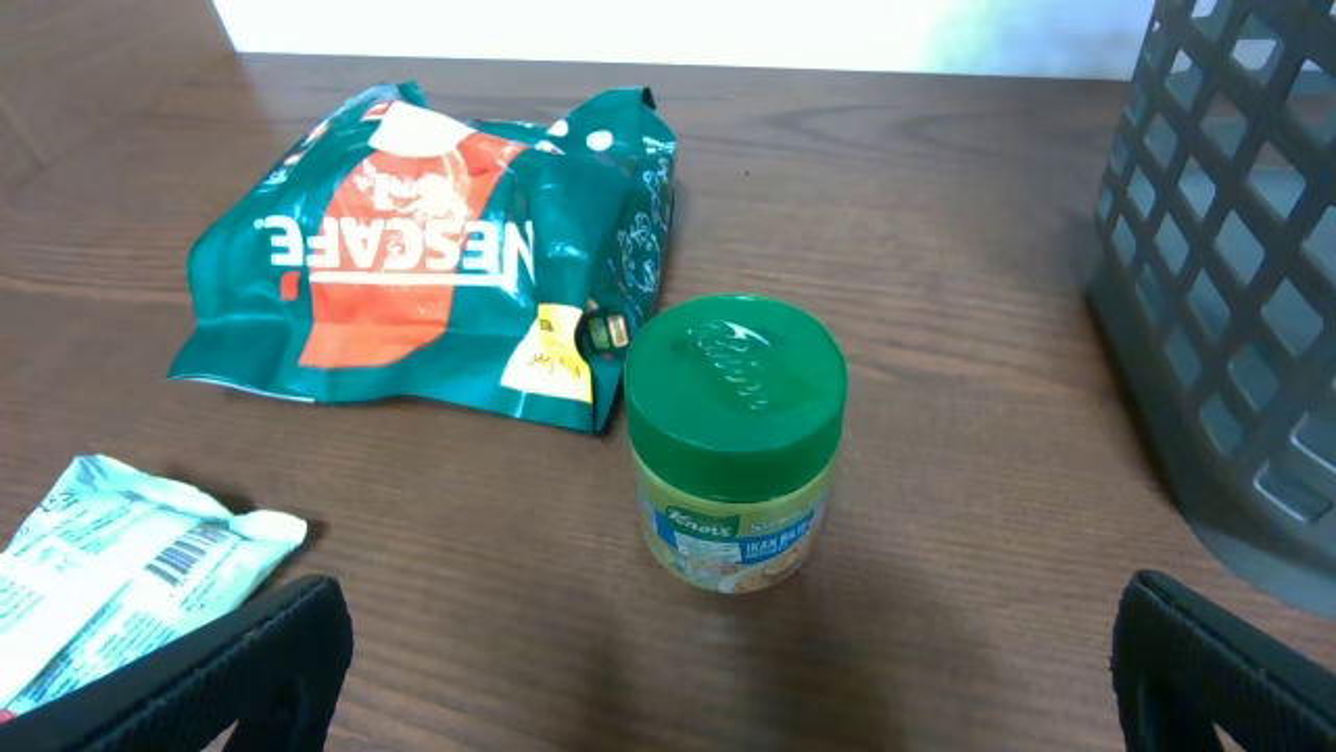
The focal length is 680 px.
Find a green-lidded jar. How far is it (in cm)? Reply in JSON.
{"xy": [735, 443], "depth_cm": 18.1}
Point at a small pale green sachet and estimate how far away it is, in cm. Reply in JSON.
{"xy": [126, 565], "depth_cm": 21.4}
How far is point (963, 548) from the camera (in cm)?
24.7
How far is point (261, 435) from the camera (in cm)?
29.6
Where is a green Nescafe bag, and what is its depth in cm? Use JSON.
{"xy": [449, 241], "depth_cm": 29.0}
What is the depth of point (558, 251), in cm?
27.3
